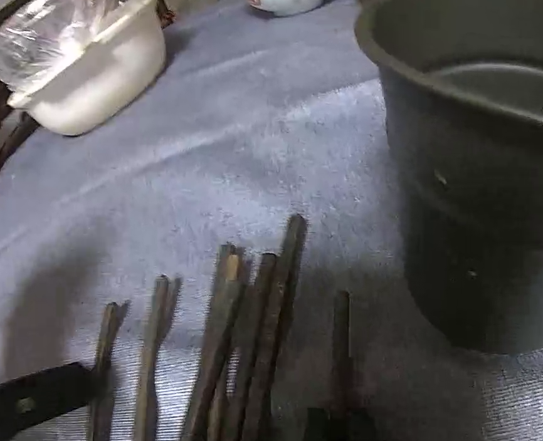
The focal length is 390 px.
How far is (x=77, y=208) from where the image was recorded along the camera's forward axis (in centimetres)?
27.0

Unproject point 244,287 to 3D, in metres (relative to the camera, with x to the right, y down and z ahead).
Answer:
(-0.011, 0.028, 0.158)

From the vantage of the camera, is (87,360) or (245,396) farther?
(87,360)

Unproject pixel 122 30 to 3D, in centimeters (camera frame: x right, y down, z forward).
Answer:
(-13.9, -18.0, 30.5)

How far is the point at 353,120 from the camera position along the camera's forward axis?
213 millimetres

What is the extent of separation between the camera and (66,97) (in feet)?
1.03

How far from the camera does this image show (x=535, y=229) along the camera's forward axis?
0.195 ft

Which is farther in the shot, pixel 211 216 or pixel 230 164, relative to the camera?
pixel 230 164

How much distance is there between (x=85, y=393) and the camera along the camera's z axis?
140mm

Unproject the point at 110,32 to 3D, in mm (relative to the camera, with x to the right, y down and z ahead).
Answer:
(-145, -174, 295)

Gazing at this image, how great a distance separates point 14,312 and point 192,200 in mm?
159

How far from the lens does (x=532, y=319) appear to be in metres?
0.09

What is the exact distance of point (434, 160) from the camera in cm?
6.7

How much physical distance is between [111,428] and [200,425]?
2.13 inches

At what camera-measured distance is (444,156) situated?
63mm

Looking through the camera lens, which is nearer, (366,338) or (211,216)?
(366,338)

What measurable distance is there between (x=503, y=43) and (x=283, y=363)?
0.13m

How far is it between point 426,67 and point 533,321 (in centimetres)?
7.8

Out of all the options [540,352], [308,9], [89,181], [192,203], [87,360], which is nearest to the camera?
[540,352]

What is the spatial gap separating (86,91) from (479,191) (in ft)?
1.17

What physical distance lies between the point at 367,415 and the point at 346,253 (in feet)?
0.23

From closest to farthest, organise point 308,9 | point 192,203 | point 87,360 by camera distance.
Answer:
point 87,360, point 192,203, point 308,9

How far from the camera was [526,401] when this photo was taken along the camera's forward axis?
0.10 meters
